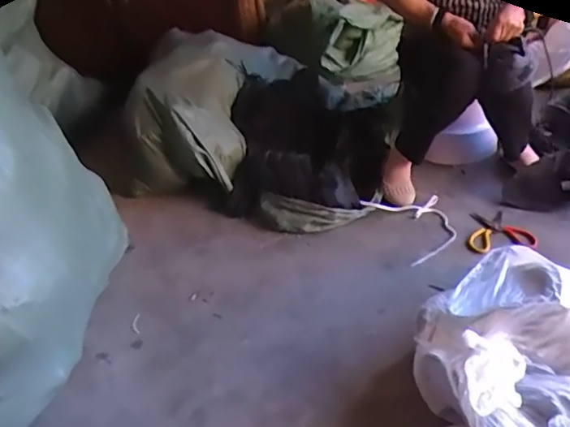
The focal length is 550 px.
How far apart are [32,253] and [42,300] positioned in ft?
0.29

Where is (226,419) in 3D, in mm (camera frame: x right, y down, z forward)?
(-110, 389, 1040)

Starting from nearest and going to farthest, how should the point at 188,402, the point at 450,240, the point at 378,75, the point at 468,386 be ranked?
the point at 468,386 → the point at 188,402 → the point at 450,240 → the point at 378,75

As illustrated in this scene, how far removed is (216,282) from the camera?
1.31m

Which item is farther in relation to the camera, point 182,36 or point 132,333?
point 182,36

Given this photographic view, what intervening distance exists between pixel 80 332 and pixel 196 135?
0.64 meters

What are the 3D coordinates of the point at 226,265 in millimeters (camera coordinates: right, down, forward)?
(-140, 127, 1332)

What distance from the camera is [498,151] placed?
168.4cm

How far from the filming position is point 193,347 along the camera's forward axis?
48.08 inches

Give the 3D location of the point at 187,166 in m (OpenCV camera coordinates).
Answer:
(-0.273, -0.131, 1.548)

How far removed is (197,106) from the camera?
60.64 inches

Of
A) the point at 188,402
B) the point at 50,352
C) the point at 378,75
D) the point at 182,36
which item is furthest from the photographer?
the point at 378,75

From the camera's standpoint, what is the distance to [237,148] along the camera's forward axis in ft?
5.24

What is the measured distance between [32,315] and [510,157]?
130.5 cm

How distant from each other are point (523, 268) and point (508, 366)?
21.7 centimetres

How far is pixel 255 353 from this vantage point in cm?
116.9

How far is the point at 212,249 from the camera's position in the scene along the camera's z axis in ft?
4.48

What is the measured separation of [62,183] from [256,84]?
3.068 ft

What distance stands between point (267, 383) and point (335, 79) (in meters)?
1.36

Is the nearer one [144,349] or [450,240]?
[144,349]

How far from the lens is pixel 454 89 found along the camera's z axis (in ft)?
4.51

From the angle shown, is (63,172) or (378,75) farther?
(378,75)

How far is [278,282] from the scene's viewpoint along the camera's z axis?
4.362ft
